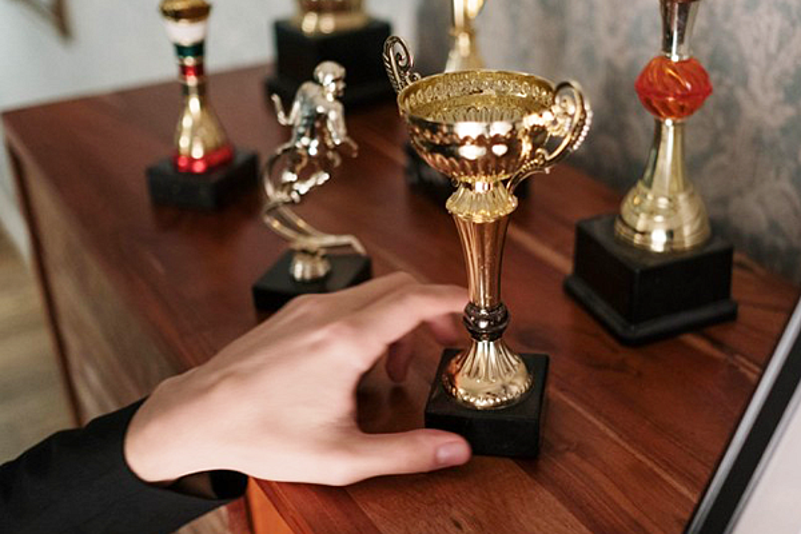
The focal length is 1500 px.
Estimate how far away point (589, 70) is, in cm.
100.2
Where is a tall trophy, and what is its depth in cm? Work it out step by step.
Position in the image: (481, 210)
Opposite edges: (481, 70), (493, 454)
Size in the image = sqrt((493 - 481)**2 + (454 - 70)**2) = 384 px
Physical size ~ 17.6 cm
Distance = focal length * physical size / size in the image = 1500 * 17.6 / 384 = 68.8 cm
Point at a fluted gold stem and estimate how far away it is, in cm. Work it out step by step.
Position in the image: (485, 322)
Opposite edges: (485, 191), (487, 407)
Size in the image = sqrt((487 - 485)**2 + (407 - 191)**2) = 216 px
Physical size ~ 10.2 cm
Distance = focal length * physical size / size in the image = 1500 * 10.2 / 216 = 70.8 cm
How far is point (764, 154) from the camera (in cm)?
86.7
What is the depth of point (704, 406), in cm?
74.3
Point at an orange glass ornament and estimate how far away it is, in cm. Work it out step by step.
Position in the image: (673, 87)
Opposite edges: (634, 88), (710, 84)
Size in the image = sqrt((710 - 634)**2 + (88 - 84)**2) = 76 px
Physical size ~ 3.9 cm
Distance = focal length * physical size / size in the image = 1500 * 3.9 / 76 = 77.0 cm
